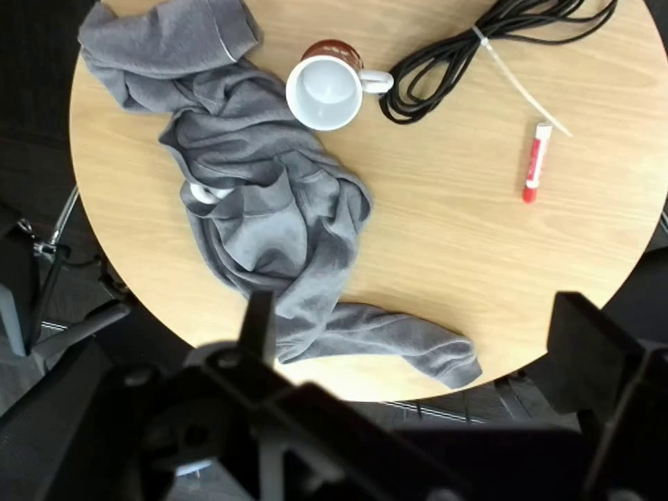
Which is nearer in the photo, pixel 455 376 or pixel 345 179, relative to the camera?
pixel 345 179

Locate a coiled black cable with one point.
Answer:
[501,22]

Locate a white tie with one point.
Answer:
(516, 85)

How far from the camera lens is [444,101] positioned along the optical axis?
0.709m

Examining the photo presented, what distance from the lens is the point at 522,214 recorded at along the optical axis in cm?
79.3

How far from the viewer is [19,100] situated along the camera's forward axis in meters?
1.512

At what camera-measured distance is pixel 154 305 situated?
958 millimetres

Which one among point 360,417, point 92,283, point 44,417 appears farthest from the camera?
point 92,283

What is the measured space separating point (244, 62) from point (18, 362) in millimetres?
2333

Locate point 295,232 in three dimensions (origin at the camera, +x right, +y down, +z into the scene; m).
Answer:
(-0.057, -0.027, 0.752)

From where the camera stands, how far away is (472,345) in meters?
0.903

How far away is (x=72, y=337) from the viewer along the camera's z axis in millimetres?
1186

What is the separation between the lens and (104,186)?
822 millimetres

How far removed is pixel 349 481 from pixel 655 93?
30.33 inches

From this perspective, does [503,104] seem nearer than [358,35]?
No

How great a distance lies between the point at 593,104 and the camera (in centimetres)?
69.5

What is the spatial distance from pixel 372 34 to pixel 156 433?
2.132 feet

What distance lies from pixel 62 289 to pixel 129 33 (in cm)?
161.9

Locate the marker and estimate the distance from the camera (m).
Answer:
(536, 164), 0.726 m

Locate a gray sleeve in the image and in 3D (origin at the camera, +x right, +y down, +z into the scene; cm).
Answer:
(394, 340), at (10.5, 15.8, 89.7)

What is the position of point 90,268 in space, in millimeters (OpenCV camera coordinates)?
(-914, 67, 1882)
